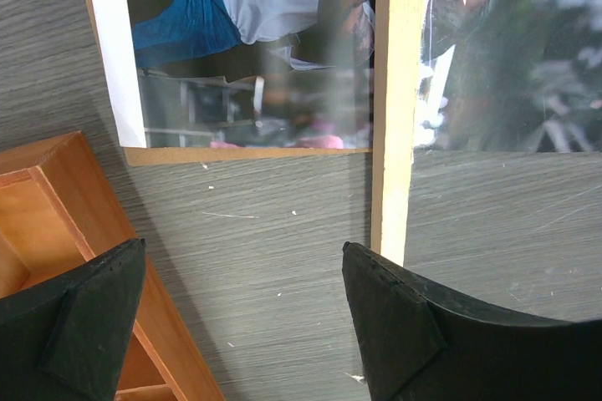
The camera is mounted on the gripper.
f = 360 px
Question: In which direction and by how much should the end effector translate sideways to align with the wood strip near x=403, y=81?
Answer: The side offset from the fingertips to the wood strip near x=403, y=81 works out to 7.5 cm right.

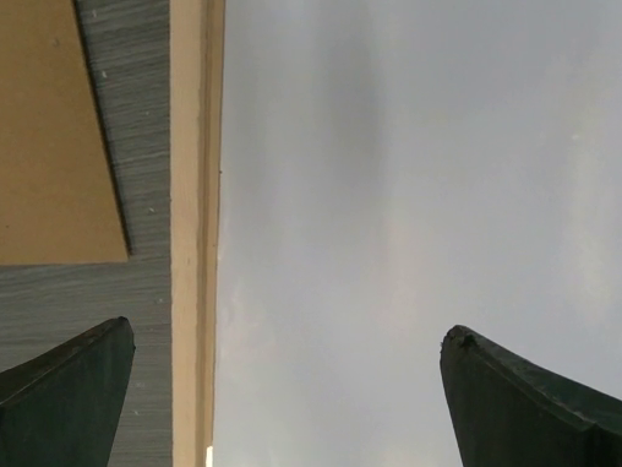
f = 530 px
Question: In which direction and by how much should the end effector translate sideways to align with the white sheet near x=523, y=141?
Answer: The side offset from the fingertips to the white sheet near x=523, y=141 works out to 10.5 cm right.

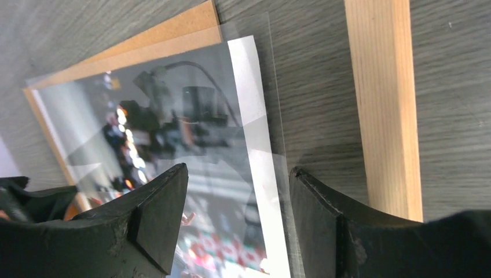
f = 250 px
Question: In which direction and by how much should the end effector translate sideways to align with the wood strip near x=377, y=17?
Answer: The side offset from the fingertips to the wood strip near x=377, y=17 works out to 5.7 cm right.

